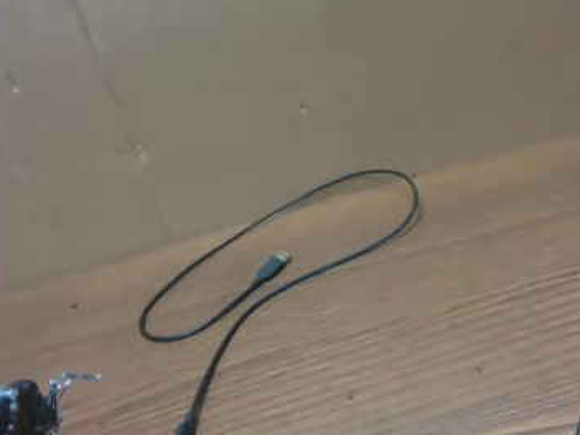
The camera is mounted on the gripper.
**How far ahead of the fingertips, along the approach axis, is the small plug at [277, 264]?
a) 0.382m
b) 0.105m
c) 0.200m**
a

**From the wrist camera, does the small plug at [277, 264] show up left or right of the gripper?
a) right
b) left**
b

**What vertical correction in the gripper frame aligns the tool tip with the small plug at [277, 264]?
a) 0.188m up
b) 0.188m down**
b

